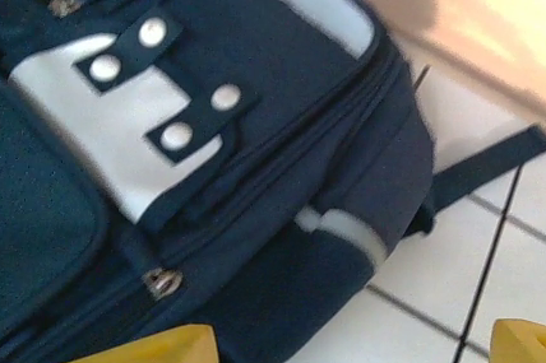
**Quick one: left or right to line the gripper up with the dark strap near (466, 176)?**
right

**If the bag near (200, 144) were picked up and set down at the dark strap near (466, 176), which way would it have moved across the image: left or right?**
right

